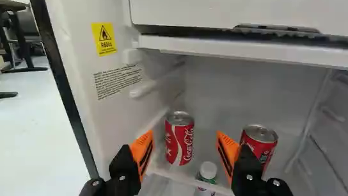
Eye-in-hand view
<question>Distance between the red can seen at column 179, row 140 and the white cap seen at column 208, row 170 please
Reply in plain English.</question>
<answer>Somewhere around 125 mm.</answer>
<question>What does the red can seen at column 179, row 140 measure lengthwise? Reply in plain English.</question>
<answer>Around 112 mm, longest side.</answer>
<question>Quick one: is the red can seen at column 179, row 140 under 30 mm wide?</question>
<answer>No</answer>
